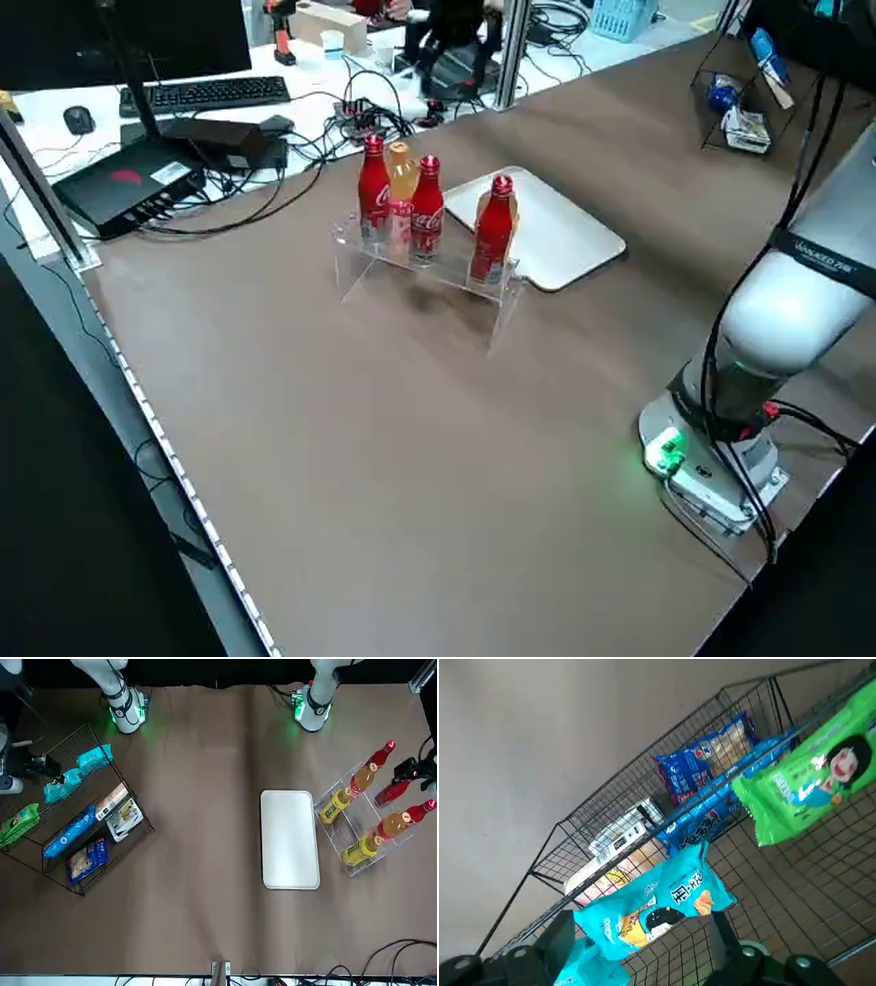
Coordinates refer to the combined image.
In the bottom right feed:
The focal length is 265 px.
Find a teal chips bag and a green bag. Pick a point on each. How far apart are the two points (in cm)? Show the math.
Teal chips bag: at (658, 907), depth ≈ 17.8 cm
Green bag: at (812, 782), depth ≈ 16.1 cm
Difference across the image ≈ 12.5 cm
Depth difference = 17.8 - 16.1 = 1.7 cm
Straight-line distance = sqrt(difference across the image^2 + depth difference^2) = sqrt(12.5^2 + 1.7^2) = 12.6 cm
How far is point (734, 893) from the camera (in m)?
0.584
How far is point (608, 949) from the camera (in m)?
0.203
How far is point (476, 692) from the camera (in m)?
0.533
